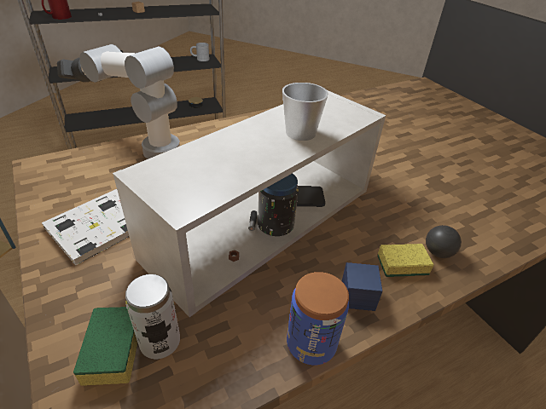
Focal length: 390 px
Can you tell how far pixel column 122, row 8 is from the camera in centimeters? 198.3 centimetres
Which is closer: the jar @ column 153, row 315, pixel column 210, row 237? the jar @ column 153, row 315
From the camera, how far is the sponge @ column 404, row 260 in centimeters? 75.0 centimetres
